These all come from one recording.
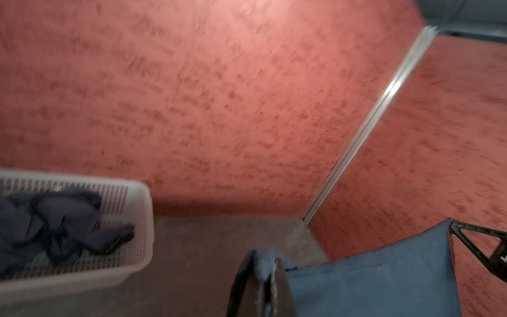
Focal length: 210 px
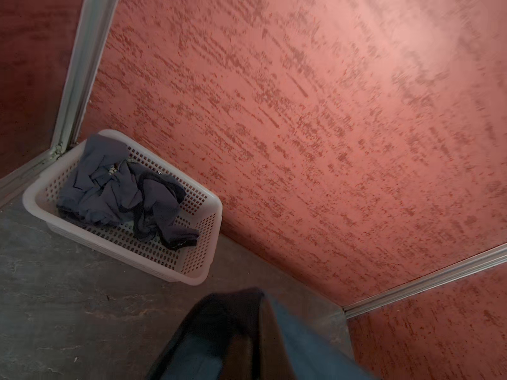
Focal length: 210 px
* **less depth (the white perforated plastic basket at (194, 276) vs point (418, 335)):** the white perforated plastic basket at (194, 276)
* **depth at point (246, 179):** 605 millimeters
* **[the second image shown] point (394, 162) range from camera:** 529 millimeters
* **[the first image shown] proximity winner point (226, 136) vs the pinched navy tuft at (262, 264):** the pinched navy tuft at (262, 264)
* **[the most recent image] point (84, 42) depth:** 412 millimeters
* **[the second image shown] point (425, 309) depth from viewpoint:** 781 millimeters
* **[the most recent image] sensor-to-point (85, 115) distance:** 537 millimeters
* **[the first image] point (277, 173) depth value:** 844 millimeters
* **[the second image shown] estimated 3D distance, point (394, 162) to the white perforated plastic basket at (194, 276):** 546 millimeters
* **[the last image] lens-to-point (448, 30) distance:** 370 millimeters
